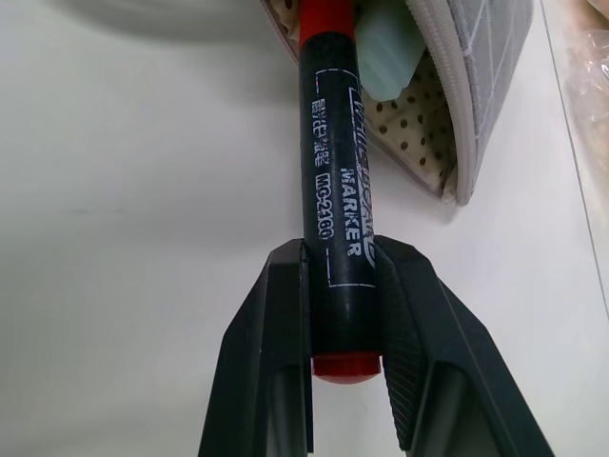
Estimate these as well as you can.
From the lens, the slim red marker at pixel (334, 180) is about 93 millimeters away.
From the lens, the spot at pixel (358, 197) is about 92 millimeters away.
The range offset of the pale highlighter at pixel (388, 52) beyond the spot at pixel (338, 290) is 36 millimeters.
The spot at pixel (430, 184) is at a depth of 166 millimeters.
